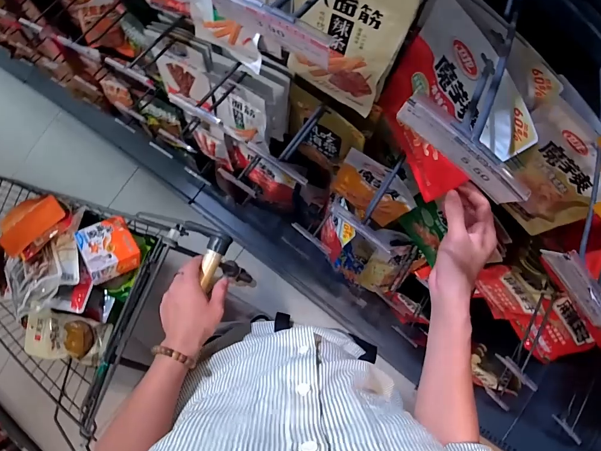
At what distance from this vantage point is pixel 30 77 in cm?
148.3

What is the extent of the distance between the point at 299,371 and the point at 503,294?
55.4cm

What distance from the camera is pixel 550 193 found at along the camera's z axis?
421 millimetres

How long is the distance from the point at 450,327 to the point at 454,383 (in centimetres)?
6.9

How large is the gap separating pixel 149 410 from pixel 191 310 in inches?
6.00

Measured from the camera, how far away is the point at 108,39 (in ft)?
2.720

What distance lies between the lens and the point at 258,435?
0.838 ft

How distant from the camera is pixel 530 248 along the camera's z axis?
2.019ft

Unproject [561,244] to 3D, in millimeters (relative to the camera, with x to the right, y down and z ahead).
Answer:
(470, 16, 537)

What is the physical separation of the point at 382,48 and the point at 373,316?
3.635 feet

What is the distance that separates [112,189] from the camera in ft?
4.919

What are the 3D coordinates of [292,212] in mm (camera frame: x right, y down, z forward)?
(-30, -48, 1338)

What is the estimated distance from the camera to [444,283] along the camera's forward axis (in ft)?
1.357

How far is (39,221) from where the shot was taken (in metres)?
0.756

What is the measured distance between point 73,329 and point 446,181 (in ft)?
2.750

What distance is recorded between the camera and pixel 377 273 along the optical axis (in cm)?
100.0

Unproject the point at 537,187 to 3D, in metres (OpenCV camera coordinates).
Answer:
(0.330, -0.060, 0.431)

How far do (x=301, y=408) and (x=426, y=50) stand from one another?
401 mm
